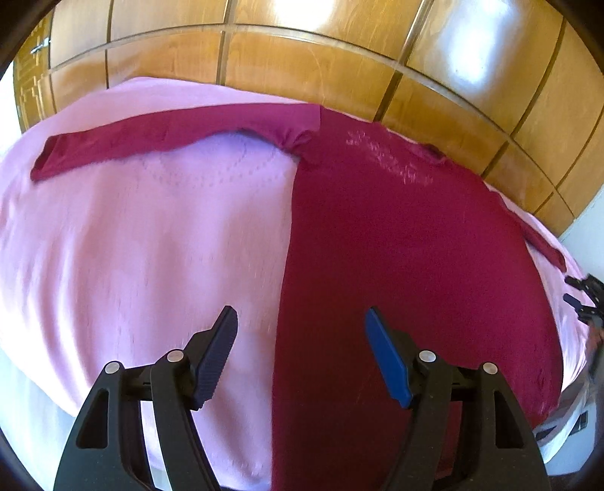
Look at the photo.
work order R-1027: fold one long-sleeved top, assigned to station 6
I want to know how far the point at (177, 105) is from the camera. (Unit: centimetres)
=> ~27.7 centimeters
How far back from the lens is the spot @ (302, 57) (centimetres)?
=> ~36.3 centimeters
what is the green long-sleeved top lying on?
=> the top is maroon, not green, and it's on pink fabric
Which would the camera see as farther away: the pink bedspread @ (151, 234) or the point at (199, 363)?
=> the pink bedspread @ (151, 234)
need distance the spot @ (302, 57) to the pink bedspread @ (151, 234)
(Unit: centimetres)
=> ~46.8 centimeters
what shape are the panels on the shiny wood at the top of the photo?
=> roughly rectangular
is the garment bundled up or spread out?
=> it's spread out with its sleeves stretched to the sides.
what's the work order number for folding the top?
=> R-1027
